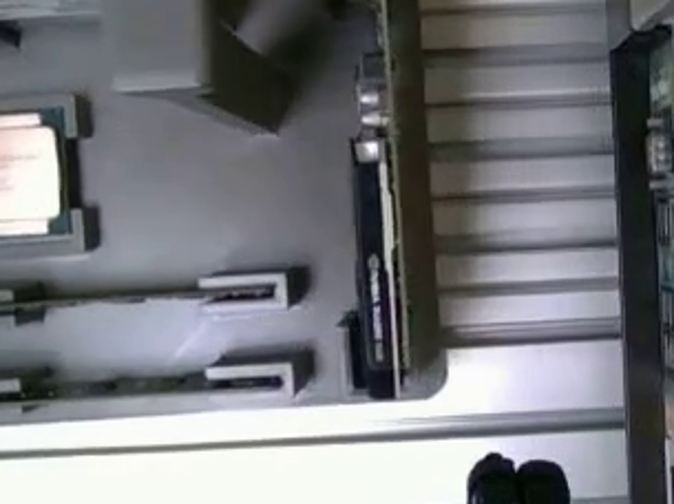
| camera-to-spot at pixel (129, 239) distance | 0.38 metres |
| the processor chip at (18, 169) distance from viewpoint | 0.37 metres |
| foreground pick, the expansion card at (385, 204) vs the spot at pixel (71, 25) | the expansion card at (385, 204) |
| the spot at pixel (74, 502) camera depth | 0.40 metres |
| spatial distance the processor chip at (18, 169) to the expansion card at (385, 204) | 0.16 metres |
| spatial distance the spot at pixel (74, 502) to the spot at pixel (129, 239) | 0.12 metres |
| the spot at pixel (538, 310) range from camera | 0.37 metres |
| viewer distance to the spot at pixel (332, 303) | 0.37 metres |
